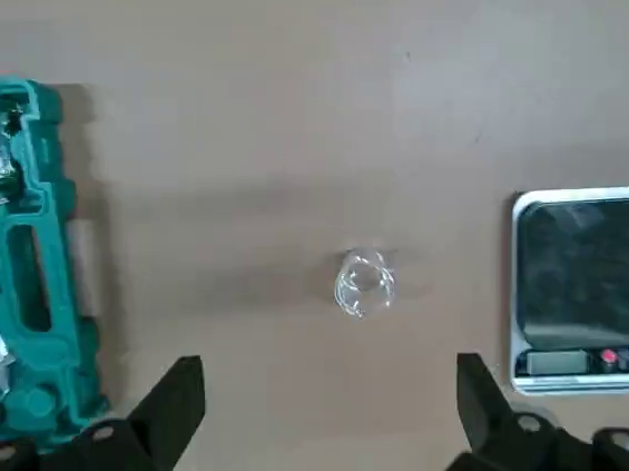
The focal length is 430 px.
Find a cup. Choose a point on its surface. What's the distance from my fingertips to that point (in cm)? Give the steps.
Where the fingertips would meet: pixel (334, 356), depth: about 15.6 cm
Cup: pixel (364, 283), depth: about 41.9 cm
Forward = object depth - fingertip depth = 41.9 - 15.6 = 26.3 cm
Right of the fingertips: about 1.5 cm
Down from the fingertips: about 2.1 cm
Distance = sqrt(forward^2 + right^2 + down^2) = sqrt(26.3^2 + 1.5^2 + 2.1^2) = 26.4 cm
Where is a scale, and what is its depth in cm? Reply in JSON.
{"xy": [592, 287], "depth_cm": 39.2}
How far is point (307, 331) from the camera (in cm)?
43.0
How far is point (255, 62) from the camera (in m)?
0.39
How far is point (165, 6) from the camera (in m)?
0.39
